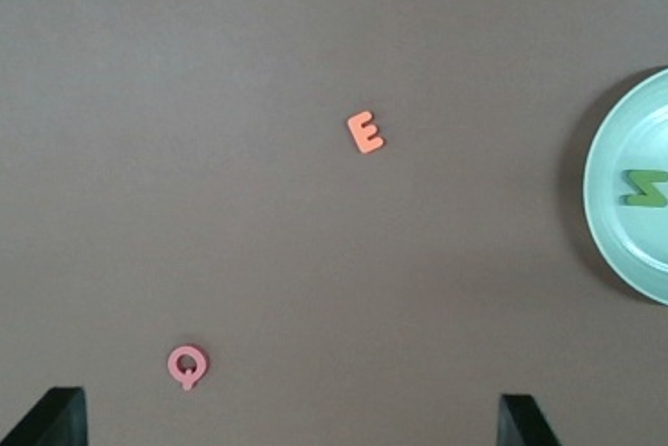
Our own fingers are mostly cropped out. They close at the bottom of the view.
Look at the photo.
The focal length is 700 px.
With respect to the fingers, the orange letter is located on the right.
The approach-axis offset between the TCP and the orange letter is 418 mm.
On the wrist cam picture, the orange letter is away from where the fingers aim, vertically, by 48 mm up.
